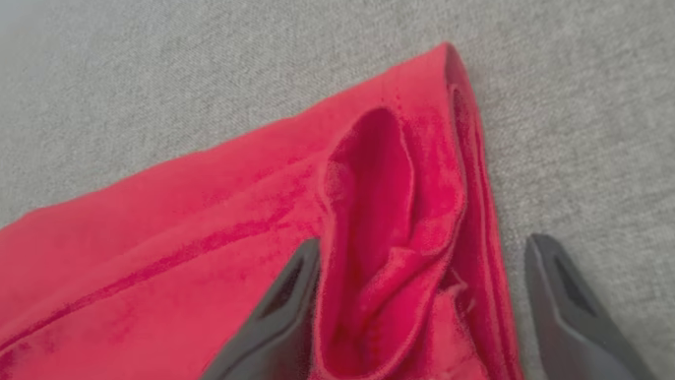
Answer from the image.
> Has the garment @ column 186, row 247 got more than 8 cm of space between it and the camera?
Yes
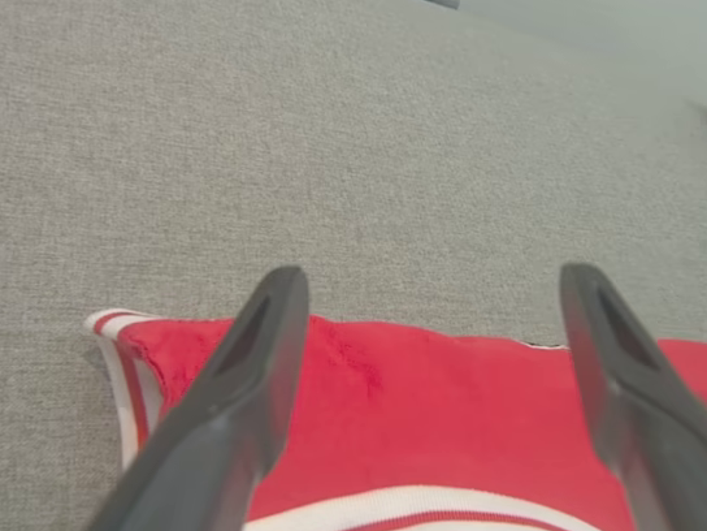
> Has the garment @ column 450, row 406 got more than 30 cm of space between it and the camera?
No
